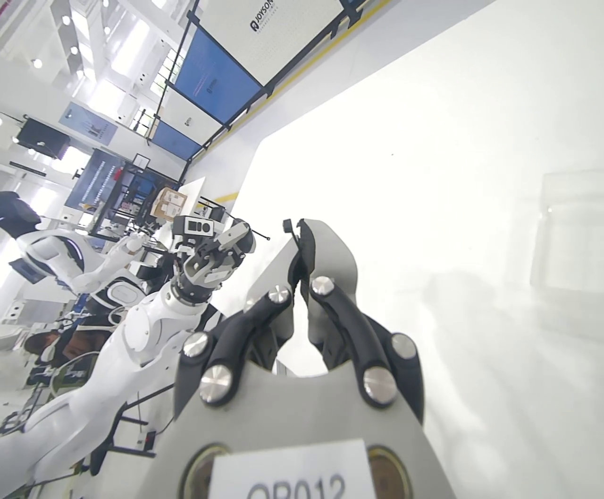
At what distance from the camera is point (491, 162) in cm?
23.7

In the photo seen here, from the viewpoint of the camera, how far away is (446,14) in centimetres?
116.2

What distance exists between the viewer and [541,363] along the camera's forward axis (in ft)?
0.54

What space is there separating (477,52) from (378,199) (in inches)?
9.19

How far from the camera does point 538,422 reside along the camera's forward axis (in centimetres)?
15.5

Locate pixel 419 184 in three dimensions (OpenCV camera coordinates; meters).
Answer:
(0.154, -0.072, 0.286)

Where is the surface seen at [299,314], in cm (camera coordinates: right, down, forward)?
(-0.9, 12.4, 34.8)

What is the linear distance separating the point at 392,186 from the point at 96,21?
20.228 feet

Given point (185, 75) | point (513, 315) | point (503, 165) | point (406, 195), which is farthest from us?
point (185, 75)

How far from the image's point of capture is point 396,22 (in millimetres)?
1441

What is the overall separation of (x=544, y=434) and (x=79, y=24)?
6.48 meters

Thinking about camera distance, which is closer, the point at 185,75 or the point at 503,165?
the point at 503,165

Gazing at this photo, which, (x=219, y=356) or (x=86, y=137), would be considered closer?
(x=219, y=356)

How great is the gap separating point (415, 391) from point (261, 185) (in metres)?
0.61

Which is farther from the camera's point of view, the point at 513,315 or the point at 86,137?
the point at 86,137

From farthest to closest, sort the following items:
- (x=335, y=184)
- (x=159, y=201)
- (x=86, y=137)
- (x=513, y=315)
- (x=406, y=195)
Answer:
(x=86, y=137), (x=159, y=201), (x=335, y=184), (x=406, y=195), (x=513, y=315)

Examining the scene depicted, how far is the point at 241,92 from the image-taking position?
292.2cm

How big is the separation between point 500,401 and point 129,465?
11.145 feet

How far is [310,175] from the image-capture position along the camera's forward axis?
46.9 cm

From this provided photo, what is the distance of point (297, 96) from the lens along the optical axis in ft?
7.05

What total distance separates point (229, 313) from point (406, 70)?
1.974 ft

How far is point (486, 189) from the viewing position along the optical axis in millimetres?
232

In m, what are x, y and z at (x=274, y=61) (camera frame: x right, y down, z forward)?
(-0.355, -2.024, 2.416)
